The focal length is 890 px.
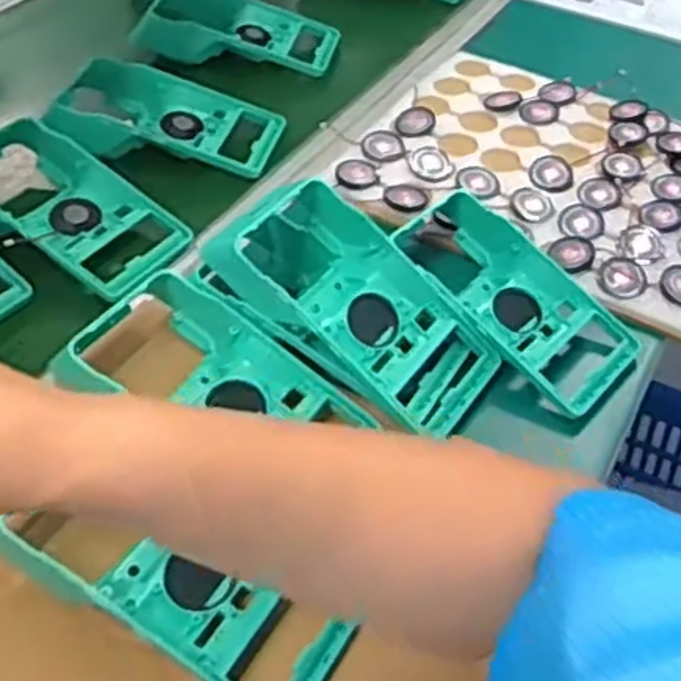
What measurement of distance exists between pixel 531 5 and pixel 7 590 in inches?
29.87

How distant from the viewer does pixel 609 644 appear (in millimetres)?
321

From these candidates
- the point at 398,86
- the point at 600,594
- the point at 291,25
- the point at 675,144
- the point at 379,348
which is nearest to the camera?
the point at 600,594

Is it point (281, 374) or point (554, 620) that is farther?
point (281, 374)

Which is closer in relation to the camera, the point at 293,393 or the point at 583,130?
the point at 293,393

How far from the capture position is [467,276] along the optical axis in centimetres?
65.5

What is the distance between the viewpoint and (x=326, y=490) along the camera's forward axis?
362 millimetres

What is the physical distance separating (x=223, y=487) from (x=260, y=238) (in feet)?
1.07

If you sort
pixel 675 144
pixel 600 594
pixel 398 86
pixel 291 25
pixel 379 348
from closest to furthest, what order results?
1. pixel 600 594
2. pixel 379 348
3. pixel 675 144
4. pixel 398 86
5. pixel 291 25

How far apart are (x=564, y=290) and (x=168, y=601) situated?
12.12 inches

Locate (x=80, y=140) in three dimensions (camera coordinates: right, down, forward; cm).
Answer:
(-20.9, -16.6, 75.6)

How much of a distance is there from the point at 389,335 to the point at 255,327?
0.08 meters

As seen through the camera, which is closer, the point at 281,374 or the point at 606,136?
the point at 281,374

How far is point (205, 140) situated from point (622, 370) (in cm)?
39.9

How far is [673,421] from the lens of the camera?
1.02 m

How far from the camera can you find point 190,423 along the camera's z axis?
13.75 inches

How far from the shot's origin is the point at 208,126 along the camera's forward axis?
0.78 meters

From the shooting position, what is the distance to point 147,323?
639 mm

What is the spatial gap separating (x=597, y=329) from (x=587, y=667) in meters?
0.32

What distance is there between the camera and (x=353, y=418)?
56.5 centimetres

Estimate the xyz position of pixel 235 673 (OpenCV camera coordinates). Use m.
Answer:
(-0.045, 0.151, 0.463)

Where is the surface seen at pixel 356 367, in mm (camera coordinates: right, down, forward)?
(11, 14, 546)

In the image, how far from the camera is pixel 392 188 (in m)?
0.70
